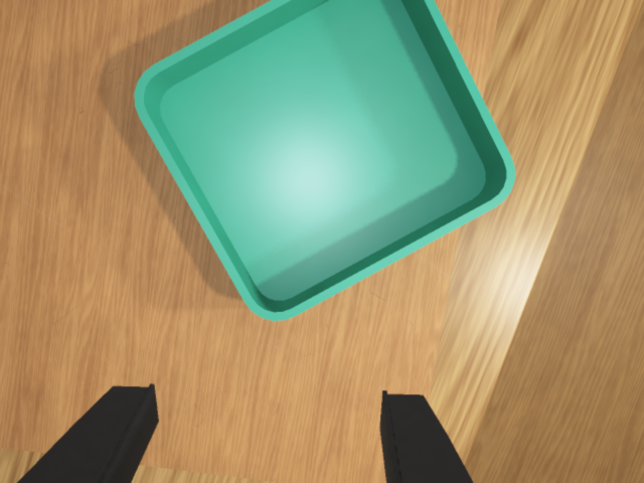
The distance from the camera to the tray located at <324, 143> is 40.7 cm.
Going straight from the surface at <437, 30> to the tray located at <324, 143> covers 11.7 cm.
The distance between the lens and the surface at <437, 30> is 36.6 cm.
